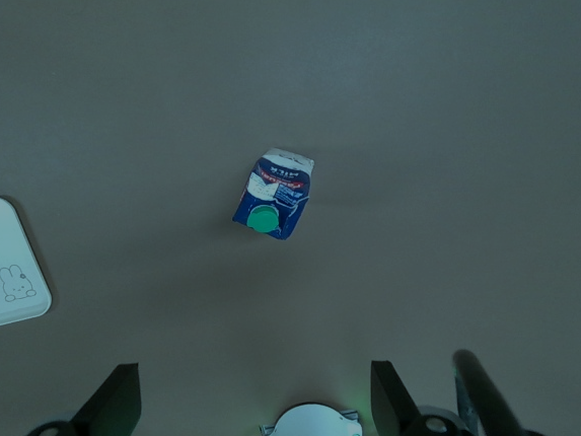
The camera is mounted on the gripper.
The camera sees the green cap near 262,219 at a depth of 0.447 metres.
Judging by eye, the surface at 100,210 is 0.644 metres from the camera.
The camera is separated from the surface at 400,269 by 0.664 metres.
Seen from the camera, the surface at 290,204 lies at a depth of 0.450 metres.
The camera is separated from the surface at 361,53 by 0.589 metres.
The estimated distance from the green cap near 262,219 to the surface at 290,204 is 0.037 metres.
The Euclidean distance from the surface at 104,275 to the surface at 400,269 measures 0.507 metres.
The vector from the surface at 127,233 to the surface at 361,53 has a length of 0.472 metres.
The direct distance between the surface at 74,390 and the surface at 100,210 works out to 0.362 metres.
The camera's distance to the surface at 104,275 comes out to 0.670 metres.
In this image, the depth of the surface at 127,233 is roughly 0.653 metres.
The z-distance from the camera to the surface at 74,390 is 0.722 metres.
